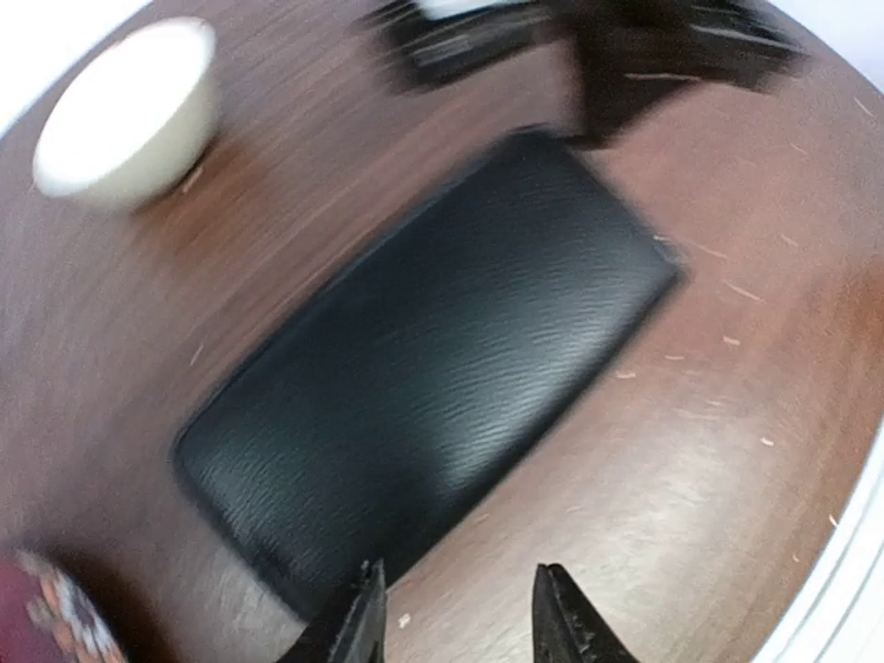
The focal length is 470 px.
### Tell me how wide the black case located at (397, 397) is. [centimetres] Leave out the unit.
10.1

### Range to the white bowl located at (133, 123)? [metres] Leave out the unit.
0.235

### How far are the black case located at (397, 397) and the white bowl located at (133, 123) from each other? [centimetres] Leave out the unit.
26.2

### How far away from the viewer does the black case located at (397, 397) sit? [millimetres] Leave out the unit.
171

